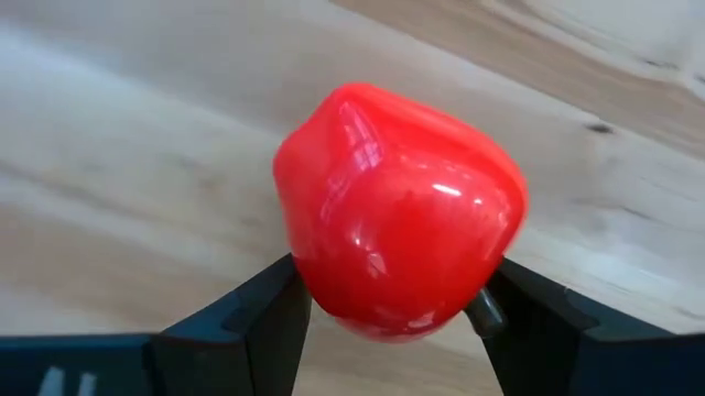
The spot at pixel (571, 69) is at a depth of 12 cm.
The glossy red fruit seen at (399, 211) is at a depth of 7 cm.
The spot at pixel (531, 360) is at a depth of 7 cm.
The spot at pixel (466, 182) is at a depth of 8 cm.
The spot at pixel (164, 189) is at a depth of 13 cm.
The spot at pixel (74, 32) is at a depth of 11 cm.
